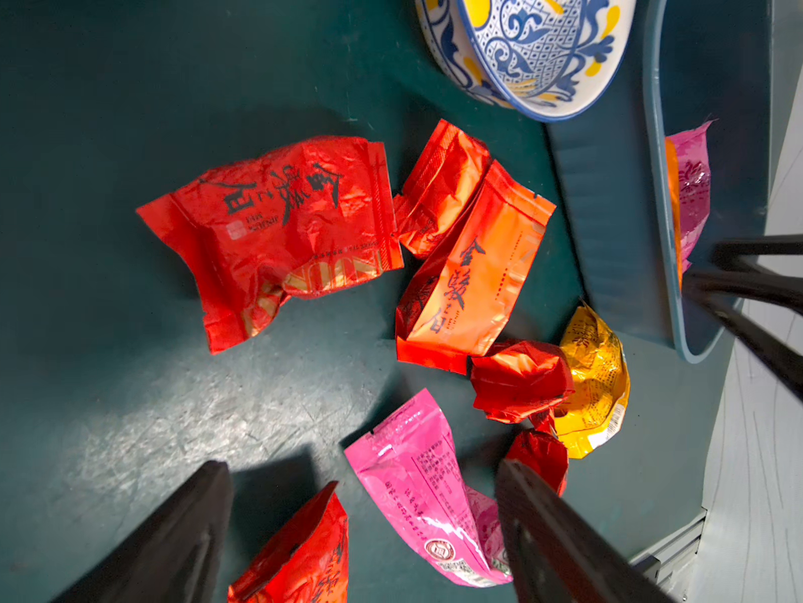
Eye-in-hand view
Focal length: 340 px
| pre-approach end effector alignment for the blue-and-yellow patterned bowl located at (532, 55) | Right 8.6 cm; up 11.2 cm. |
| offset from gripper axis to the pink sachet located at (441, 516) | Right 3.8 cm; down 8.4 cm. |
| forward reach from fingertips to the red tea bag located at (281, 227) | 5.3 cm. |
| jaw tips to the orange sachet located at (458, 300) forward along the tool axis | 8.3 cm. |
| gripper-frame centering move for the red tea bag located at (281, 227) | Left 3.0 cm; up 5.4 cm. |
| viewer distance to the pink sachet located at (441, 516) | 17.1 cm. |
